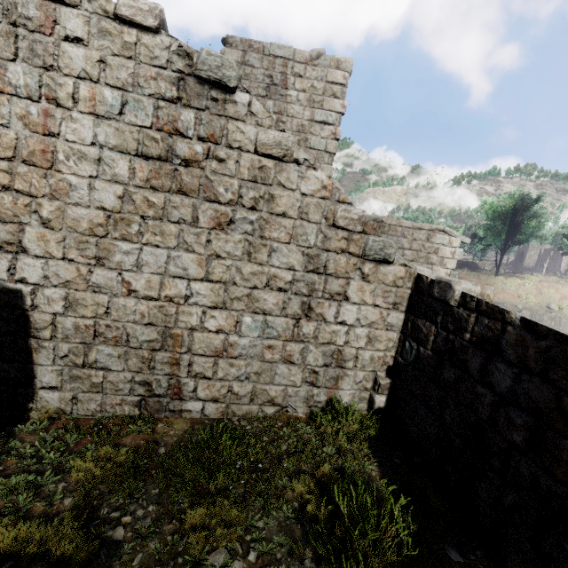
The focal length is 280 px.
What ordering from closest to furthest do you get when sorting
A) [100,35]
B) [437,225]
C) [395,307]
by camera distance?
[100,35] < [395,307] < [437,225]

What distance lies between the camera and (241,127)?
193 inches

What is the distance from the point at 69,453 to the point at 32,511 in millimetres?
988

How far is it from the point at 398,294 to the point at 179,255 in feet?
14.5

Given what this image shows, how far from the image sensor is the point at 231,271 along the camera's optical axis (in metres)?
5.25

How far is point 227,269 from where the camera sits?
524 centimetres

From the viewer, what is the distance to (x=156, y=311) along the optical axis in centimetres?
513

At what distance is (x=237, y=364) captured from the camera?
557 cm

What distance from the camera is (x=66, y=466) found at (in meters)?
4.14

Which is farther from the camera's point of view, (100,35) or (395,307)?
(395,307)

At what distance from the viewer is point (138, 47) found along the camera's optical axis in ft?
14.6

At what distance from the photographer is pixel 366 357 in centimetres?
612

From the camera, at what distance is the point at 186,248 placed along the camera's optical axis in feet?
16.5

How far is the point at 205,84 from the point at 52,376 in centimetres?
570

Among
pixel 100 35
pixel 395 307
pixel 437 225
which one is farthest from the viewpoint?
pixel 437 225

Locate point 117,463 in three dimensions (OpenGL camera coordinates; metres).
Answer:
(-2.54, -2.74, -4.33)

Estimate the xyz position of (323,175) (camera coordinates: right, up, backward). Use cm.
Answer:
(74, 203, -530)

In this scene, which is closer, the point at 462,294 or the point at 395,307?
the point at 462,294

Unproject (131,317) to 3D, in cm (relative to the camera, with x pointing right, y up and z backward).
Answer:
(-272, -60, -508)

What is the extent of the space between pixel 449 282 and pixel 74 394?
7.01 metres

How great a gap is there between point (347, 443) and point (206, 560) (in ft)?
9.60

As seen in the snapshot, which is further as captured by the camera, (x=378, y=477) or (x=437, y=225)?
(x=437, y=225)

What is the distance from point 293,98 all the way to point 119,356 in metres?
9.17
